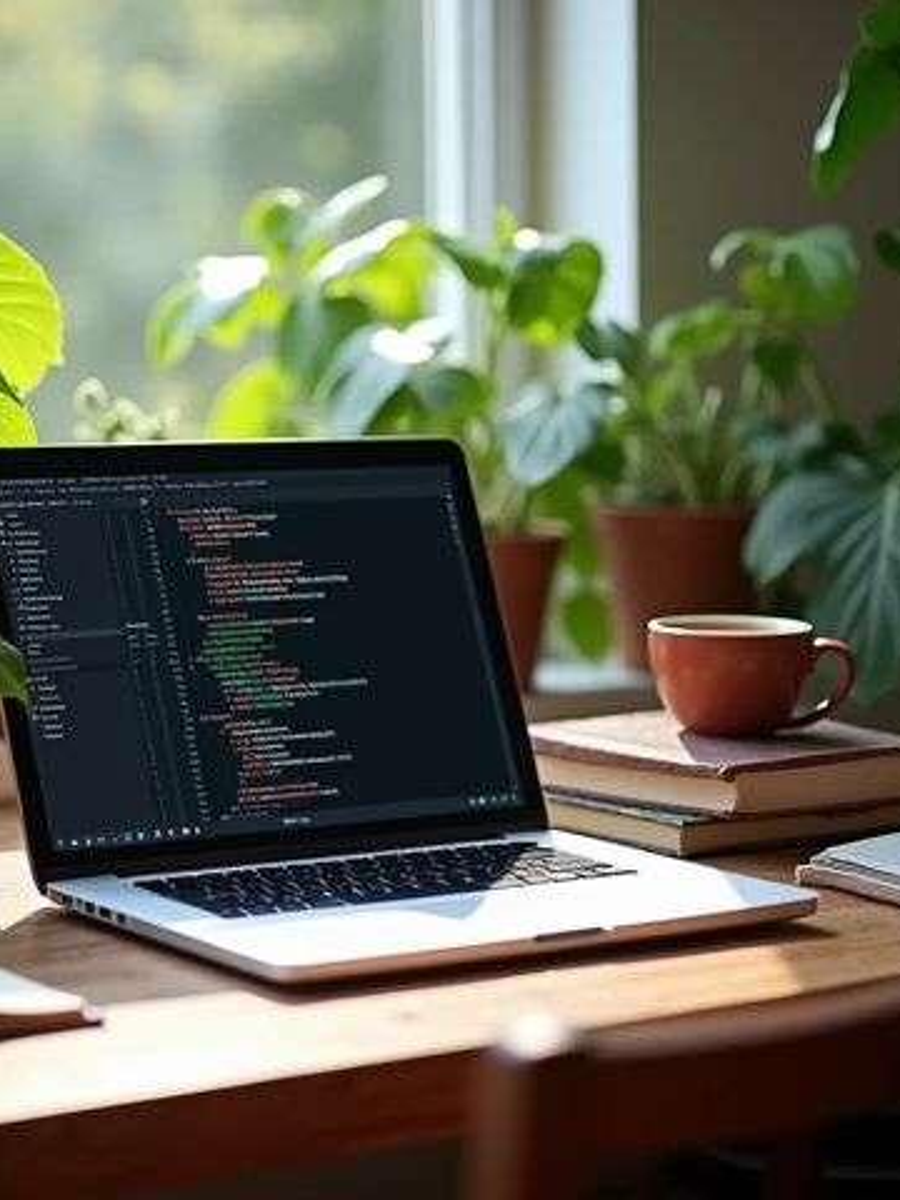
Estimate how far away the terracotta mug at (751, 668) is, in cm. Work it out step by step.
Edges: (650, 672), (856, 672)
Physical size ≈ 14.8 cm
Apparent size = 856 - 650 = 206 px
Focal length ≈ 2590 px
Distance from the camera = focal length × physical size / apparent size = 2590 × 14.8 / 206 = 186.1 cm
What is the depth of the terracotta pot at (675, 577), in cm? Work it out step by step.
Edges: (644, 504), (644, 669)
Physical size ≈ 14.9 cm
Apparent size = 669 - 504 = 165 px
Distance from the camera = focal length × physical size / apparent size = 2590 × 14.9 / 165 = 233.9 cm
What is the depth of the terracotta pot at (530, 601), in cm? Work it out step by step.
Edges: (525, 530), (525, 692)
Physical size ≈ 14.3 cm
Apparent size = 692 - 530 = 162 px
Distance from the camera = focal length × physical size / apparent size = 2590 × 14.3 / 162 = 228.6 cm
